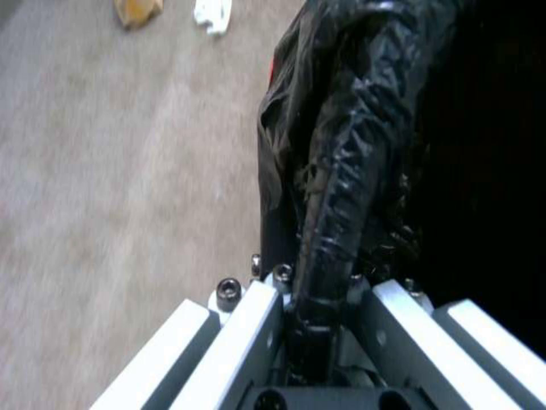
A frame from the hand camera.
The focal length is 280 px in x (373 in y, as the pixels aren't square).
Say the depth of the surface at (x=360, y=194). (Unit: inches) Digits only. 3.0
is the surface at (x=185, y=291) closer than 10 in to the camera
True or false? false
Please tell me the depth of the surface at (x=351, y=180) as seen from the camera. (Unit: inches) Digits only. 3.0
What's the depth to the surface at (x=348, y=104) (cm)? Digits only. 7.6
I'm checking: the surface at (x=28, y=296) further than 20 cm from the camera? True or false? true
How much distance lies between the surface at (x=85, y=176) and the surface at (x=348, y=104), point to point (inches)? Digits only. 20.7
